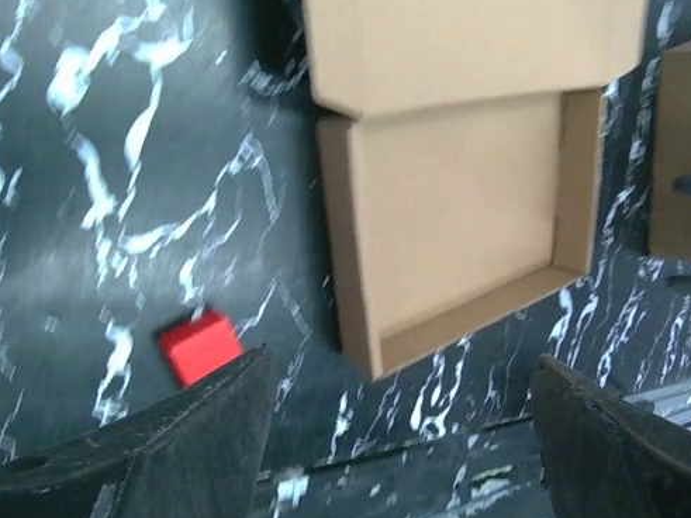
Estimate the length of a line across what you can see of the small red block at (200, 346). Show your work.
Physical span ~ 3.0 cm
Edge pixels: (169, 362), (233, 330)
Span in the image = sqrt((233 - 169)**2 + (362 - 330)**2) = 72 px
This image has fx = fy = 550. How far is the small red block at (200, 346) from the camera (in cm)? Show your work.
Depth = focal length * physical span / span in the image = 550 * 3.0 / 72 = 22.9 cm
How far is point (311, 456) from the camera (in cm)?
32.6
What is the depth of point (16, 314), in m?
0.205
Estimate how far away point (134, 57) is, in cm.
20.6
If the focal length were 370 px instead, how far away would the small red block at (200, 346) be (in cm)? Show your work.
Depth = focal length * physical span / span in the image = 370 * 3.0 / 72 = 15.4 cm
